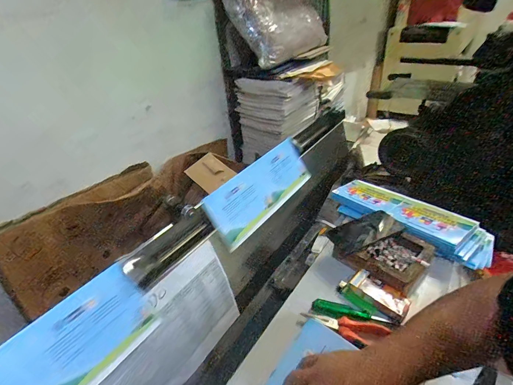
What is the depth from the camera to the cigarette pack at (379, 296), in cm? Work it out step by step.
Opposite edges: (352, 277), (407, 313)
True size parallel to the image plane ≈ 12.4 cm
Size in the image = √((407 - 352)² + (313 - 277)²) = 66 px
Focal length ≈ 290 px
Distance from the camera = focal length × true size / size in the image = 290 × 12.4 / 66 = 54.5 cm
